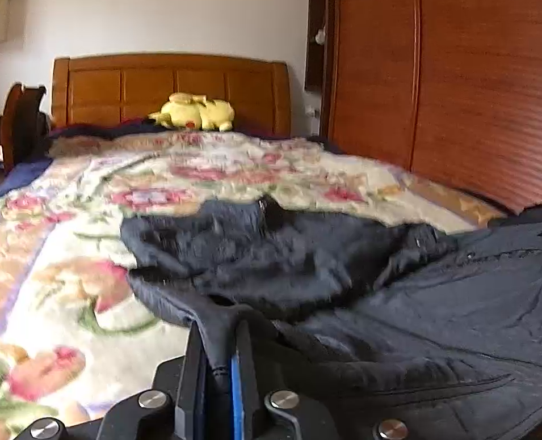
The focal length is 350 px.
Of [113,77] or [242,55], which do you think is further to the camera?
[242,55]

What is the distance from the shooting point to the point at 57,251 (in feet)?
1.614

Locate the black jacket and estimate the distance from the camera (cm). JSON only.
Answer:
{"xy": [427, 319], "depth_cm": 30.1}

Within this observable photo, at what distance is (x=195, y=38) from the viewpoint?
1915mm

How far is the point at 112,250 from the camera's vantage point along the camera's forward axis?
1.697 ft

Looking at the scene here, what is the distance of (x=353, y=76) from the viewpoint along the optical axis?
5.643 feet

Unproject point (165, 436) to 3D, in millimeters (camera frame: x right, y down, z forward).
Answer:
(-22, 47, 63)

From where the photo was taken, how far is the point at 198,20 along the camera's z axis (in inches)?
74.23

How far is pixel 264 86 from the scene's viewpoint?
6.920ft

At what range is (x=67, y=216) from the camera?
647 millimetres

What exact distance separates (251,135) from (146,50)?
2.719 ft

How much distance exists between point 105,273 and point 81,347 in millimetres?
169

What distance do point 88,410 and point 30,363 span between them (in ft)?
0.307

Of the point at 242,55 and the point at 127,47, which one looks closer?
the point at 127,47

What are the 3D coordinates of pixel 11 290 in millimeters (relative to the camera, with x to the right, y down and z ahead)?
(-342, 88, 367)

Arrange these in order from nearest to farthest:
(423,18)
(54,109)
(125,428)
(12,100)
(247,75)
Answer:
(125,428) → (12,100) → (423,18) → (54,109) → (247,75)

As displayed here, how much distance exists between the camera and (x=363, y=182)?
3.776ft

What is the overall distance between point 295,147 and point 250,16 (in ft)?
3.222
